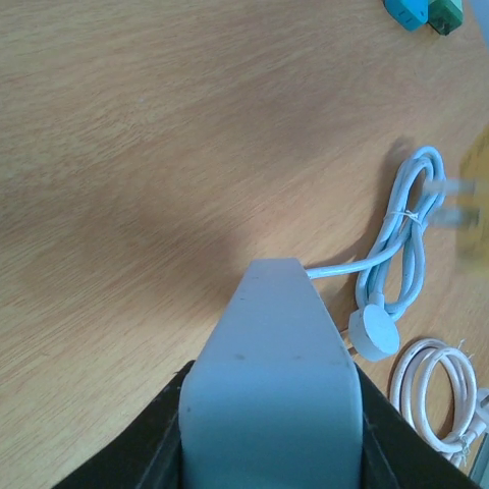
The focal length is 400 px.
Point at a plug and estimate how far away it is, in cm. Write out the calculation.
Position in the image: (374, 335)
Edge pixels: (360, 309), (386, 357)
Size in the image = sqrt((386 - 360)^2 + (357 - 309)^2) = 55 px
Physical size ≈ 3.5 cm
Distance = focal length * physical size / size in the image = 400 * 3.5 / 55 = 25.5 cm
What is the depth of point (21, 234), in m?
0.182
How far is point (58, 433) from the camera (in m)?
0.178
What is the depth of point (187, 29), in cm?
25.7
